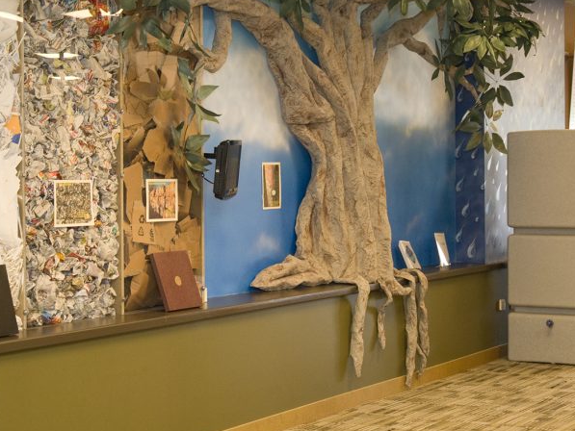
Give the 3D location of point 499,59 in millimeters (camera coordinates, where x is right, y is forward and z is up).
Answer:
(1610, 8459, 1190)

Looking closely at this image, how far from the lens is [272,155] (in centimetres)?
676

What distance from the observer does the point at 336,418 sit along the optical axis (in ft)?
21.6

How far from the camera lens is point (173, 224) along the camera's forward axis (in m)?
5.99

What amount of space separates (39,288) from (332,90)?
242 cm

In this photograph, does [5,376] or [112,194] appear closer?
[5,376]

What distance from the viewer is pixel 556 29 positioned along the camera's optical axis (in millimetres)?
9737

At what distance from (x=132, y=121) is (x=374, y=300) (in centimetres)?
218

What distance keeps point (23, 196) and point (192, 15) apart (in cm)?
158

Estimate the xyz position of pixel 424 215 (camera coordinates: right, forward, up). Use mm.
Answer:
(1032, 8409, -3)

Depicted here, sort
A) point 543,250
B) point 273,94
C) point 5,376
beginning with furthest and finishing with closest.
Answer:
1. point 543,250
2. point 273,94
3. point 5,376

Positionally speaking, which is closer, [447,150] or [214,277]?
[214,277]

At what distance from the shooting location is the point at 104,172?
554 centimetres

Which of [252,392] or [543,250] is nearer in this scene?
[252,392]

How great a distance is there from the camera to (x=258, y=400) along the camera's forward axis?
239 inches

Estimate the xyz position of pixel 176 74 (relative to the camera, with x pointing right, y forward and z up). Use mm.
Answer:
(-594, 5940, 756)

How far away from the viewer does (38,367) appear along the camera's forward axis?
4785 mm

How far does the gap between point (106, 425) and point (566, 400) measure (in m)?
3.24

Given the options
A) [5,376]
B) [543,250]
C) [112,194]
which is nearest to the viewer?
[5,376]

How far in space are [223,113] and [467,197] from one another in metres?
3.05

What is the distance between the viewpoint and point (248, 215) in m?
6.58

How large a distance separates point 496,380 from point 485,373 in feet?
0.87

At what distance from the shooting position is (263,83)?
21.8ft
